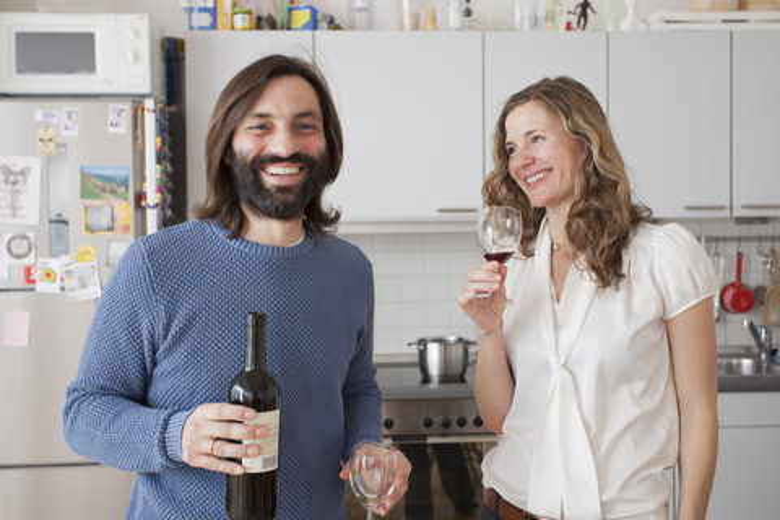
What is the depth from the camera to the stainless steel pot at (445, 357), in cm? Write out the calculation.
Edge pixels: (407, 343), (475, 343)
Physical size parallel to the image plane ≈ 26.6 cm
Size in pixels = 475 - 407 = 68 px
Focal length ≈ 660 px
Depth = focal length · physical size / size in pixels = 660 · 26.6 / 68 = 258.2 cm
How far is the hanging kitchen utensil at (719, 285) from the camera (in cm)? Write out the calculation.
Edge pixels: (716, 238), (719, 320)
Physical size parallel to the image plane ≈ 38.2 cm
Size in pixels = √((719 - 716)² + (320 - 238)²) = 82 px
Depth = focal length · physical size / size in pixels = 660 · 38.2 / 82 = 307.5 cm
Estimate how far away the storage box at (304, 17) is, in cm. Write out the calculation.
Edge pixels: (288, 19), (317, 19)
Physical size parallel to the image plane ≈ 11.9 cm
Size in pixels = 317 - 288 = 29 px
Depth = focal length · physical size / size in pixels = 660 · 11.9 / 29 = 270.8 cm
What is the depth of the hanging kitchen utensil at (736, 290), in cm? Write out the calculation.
Edge pixels: (737, 252), (752, 308)
Physical size parallel to the image plane ≈ 27.1 cm
Size in pixels = √((752 - 737)² + (308 - 252)²) = 58 px
Depth = focal length · physical size / size in pixels = 660 · 27.1 / 58 = 308.4 cm
